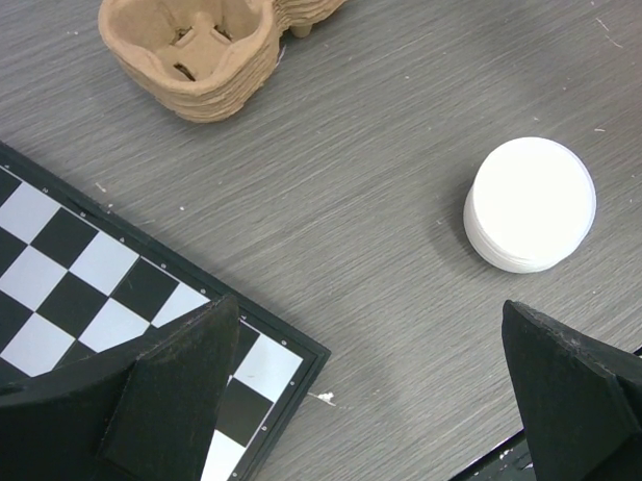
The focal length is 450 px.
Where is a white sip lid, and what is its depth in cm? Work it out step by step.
Location: (531, 203)
Edges: (504, 269), (558, 143)
Apparent span = sqrt((558 - 504)**2 + (269 - 143)**2) = 137 px
Real span ~ 10.1 cm
Distance = focal length * real span / apparent span = 450 * 10.1 / 137 = 33.2 cm
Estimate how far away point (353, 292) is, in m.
0.360
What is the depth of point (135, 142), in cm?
36.8
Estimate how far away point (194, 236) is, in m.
0.357
